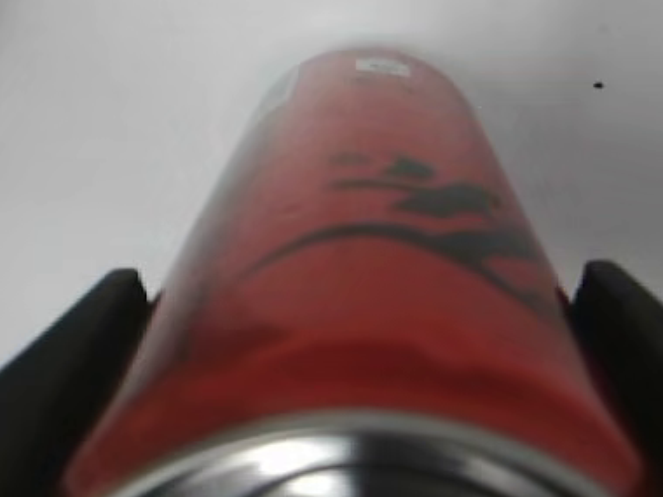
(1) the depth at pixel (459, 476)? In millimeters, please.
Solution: Roughly 67 millimeters.
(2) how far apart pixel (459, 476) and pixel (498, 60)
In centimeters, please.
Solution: Roughly 15.1 centimeters.
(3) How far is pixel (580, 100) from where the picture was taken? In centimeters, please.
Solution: Roughly 20.3 centimeters.
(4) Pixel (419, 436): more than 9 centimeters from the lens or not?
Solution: No.
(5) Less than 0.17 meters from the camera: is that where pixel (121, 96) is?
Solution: No.
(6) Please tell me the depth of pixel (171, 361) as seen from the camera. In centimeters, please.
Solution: Roughly 7.7 centimeters.
